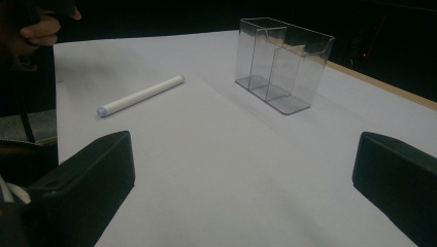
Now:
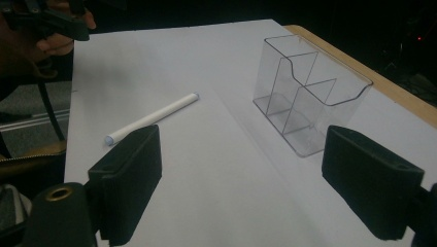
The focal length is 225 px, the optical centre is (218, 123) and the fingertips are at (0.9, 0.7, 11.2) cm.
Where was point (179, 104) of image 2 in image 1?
[167, 84]
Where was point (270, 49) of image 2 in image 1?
[246, 25]
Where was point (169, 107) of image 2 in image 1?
[158, 86]
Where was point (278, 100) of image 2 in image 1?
[257, 80]
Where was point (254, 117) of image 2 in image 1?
[237, 92]
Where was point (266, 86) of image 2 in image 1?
[244, 72]
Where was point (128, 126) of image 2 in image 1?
[119, 100]
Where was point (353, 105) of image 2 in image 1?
[322, 58]
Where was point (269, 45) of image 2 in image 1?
[245, 23]
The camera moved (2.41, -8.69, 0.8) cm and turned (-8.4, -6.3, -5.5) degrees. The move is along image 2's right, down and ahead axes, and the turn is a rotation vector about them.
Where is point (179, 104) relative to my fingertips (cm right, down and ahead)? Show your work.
Match in image 1: (167, 84)
Lens distortion: small
Without the rotation = (167, 84) rotated by (8.4, 6.3, 5.5) degrees = (197, 46)
Shift in y = 46 - 104 = -58 px
Pixels from centre = 46 - 123 = -77 px
Depth = (focal length * move down - pixels from centre * move ahead) / shift = (225 * (-8.69) - (-77) * 0.8) / (-58) = (-1955.25 - (-61.6)) / (-58) = -1893.65 / (-58) = 32.6 cm
Right of the camera = (x - centre x) * depth / focal length = (179 - 218) * 32.6 / 225 = -5.7 cm
Down from the camera = (y - centre y) * depth / focal length = (104 - 123) * 32.6 / 225 = -2.8 cm
Offset = (right, down, depth) - fingertips = (-5.7, -2.8, 32.6) - (0.9, 0.7, 11.2) = (-6.6, -3.5, 21.4) cm
Would closing now pinch that exact spot? no
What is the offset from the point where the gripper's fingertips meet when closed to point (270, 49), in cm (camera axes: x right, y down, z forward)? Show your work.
Match in image 1: (246, 25)
Lens distortion: small
Without the rotation = (246, 25) rotated by (8.4, 6.3, 5.5) degrees = (287, -15)
Shift in y = -15 - 49 = -64 px
Pixels from centre = -15 - 123 = -138 px
Depth = (focal length * move down - pixels from centre * move ahead) / shift = (225 * (-8.69) - (-138) * 0.8) / (-64) = (-1955.25 - (-110.4)) / (-64) = -1844.85 / (-64) = 28.8 cm
Right of the camera = (x - centre x) * depth / focal length = (270 - 218) * 28.8 / 225 = 6.7 cm
Down from the camera = (y - centre y) * depth / focal length = (49 - 123) * 28.8 / 225 = -9.5 cm
Offset = (right, down, depth) - fingertips = (6.7, -9.5, 28.8) - (0.9, 0.7, 11.2) = (5.8, -10.2, 17.6) cm
Would closing now pinch that exact spot? no
